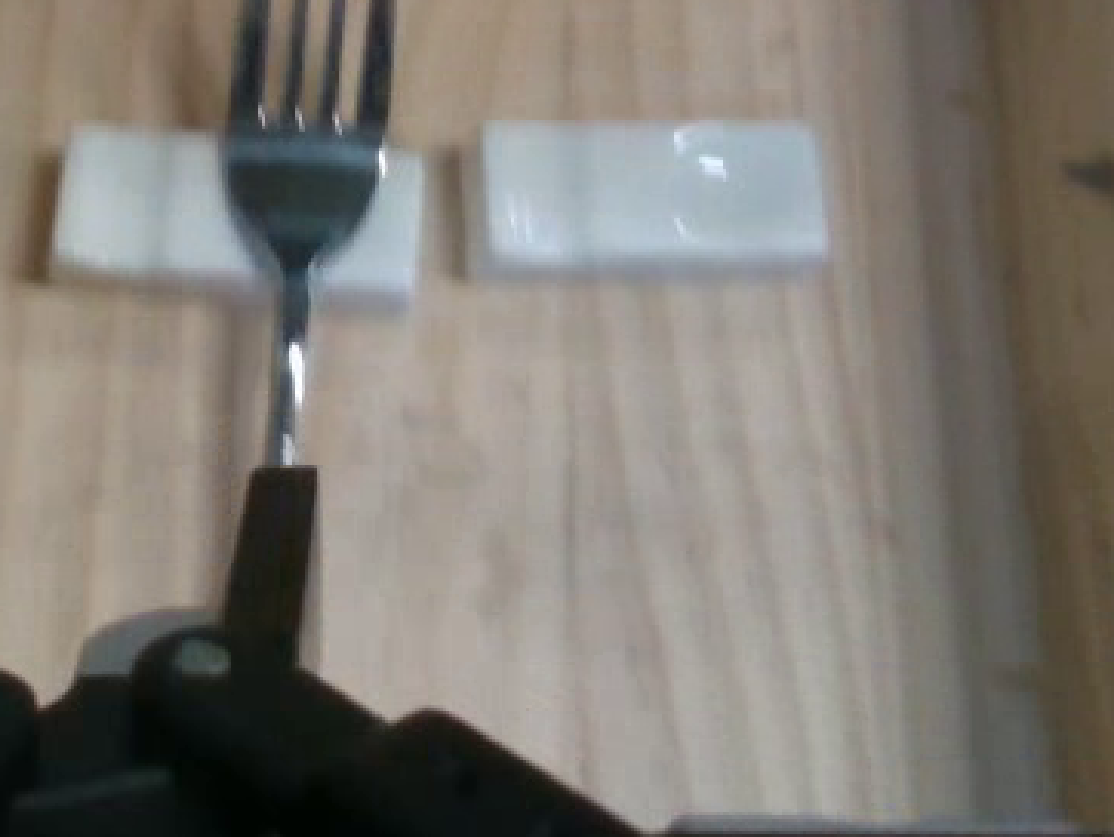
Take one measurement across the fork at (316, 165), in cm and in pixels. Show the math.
True span ~ 3.2 cm
Opposite edges: (224, 157), (380, 172)
Span in the image = sqrt((380 - 224)**2 + (172 - 157)**2) = 157 px
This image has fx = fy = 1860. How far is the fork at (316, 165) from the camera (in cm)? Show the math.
Distance from the camera = focal length * true span / span in the image = 1860 * 3.2 / 157 = 37.9 cm
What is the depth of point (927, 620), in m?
0.38
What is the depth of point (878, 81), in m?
0.42
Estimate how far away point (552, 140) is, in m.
0.39
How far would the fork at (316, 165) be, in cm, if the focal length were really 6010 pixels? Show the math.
Distance from the camera = focal length * true span / span in the image = 6010 * 3.2 / 157 = 122.5 cm
